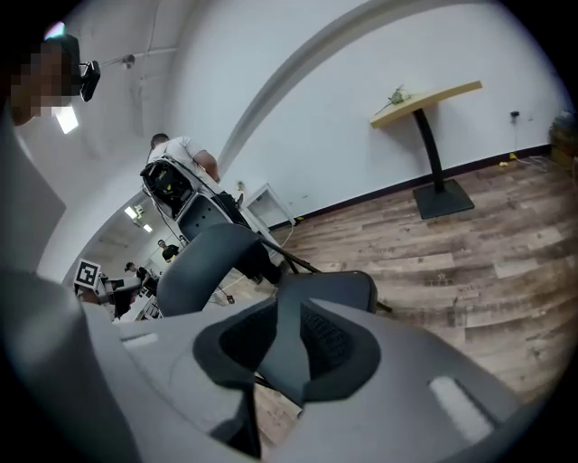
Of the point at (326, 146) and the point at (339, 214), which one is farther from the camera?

The point at (339, 214)

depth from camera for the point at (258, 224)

Around 168 centimetres

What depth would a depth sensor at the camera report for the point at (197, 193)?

Around 71 centimetres

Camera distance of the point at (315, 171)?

Around 142 centimetres

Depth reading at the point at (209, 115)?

Around 127 centimetres

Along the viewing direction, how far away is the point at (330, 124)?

Around 101 centimetres

